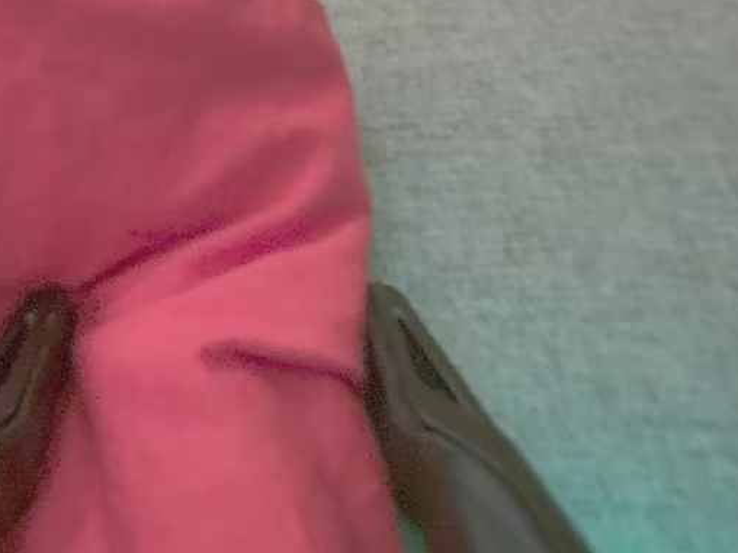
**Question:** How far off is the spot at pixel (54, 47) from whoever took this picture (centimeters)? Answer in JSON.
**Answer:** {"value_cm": 8}

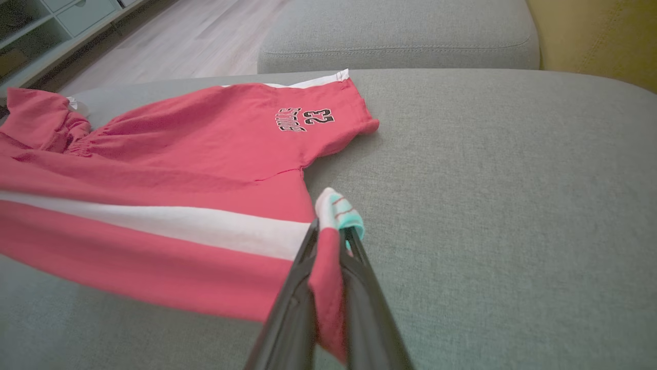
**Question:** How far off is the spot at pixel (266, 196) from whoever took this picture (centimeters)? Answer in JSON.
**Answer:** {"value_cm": 20}

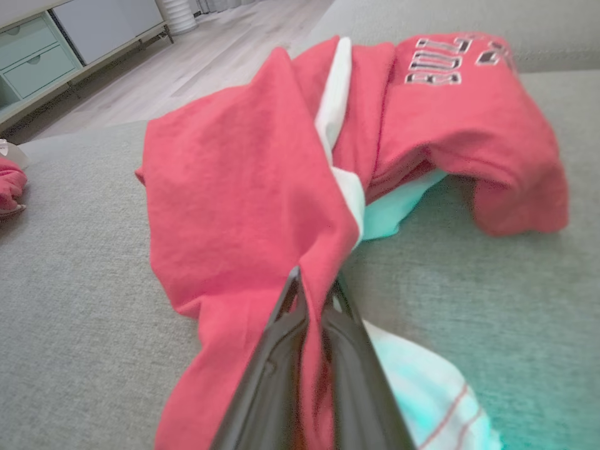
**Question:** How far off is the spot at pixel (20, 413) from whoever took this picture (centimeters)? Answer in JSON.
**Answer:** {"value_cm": 12}

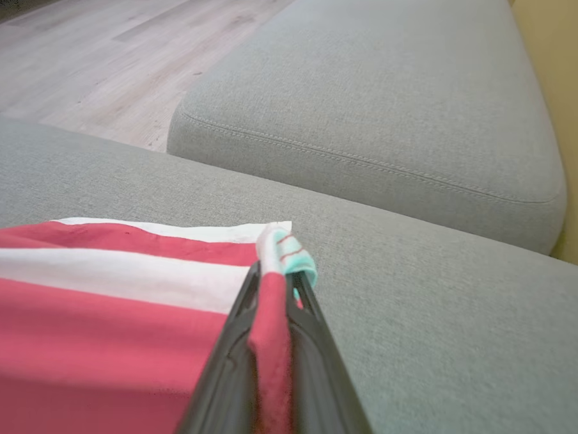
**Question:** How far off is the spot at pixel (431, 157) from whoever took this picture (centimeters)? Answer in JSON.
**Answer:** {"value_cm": 39}

